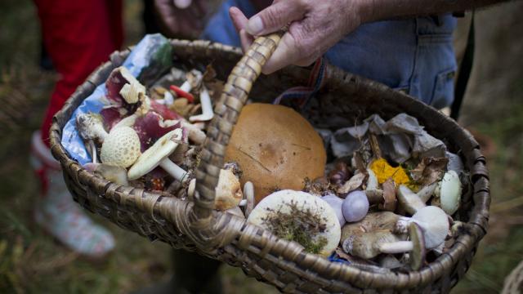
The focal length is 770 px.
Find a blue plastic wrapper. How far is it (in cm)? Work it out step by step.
Position in the image: (140, 68)
Edge pixels: (64, 148), (166, 38)
Apparent size = √((166 - 64)² + (148 - 38)²) = 150 px
Actual size ≈ 19.5 cm
Distance from the camera = focal length · actual size / apparent size = 770 · 19.5 / 150 = 100.1 cm
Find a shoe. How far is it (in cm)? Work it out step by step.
Position in the image: (64, 208)
Edge pixels: (32, 138), (94, 257)
Apparent size = √((94 - 32)² + (257 - 138)²) = 134 px
Actual size ≈ 24.0 cm
Distance from the camera = focal length · actual size / apparent size = 770 · 24.0 / 134 = 137.9 cm
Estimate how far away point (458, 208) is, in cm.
90.5
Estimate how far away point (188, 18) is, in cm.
117.2
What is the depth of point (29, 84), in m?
1.644
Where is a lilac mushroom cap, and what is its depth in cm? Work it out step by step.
Position in the image: (355, 206)
Edge pixels: (349, 221), (361, 191)
Apparent size = √((361 - 349)² + (221 - 191)²) = 32 px
Actual size ≈ 3.7 cm
Distance from the camera = focal length · actual size / apparent size = 770 · 3.7 / 32 = 89.0 cm
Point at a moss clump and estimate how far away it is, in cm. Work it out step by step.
Position in the image: (297, 226)
Edge pixels: (267, 210), (326, 239)
Apparent size = √((326 - 267)² + (239 - 210)²) = 66 px
Actual size ≈ 7.1 cm
Distance from the camera = focal length · actual size / apparent size = 770 · 7.1 / 66 = 82.8 cm
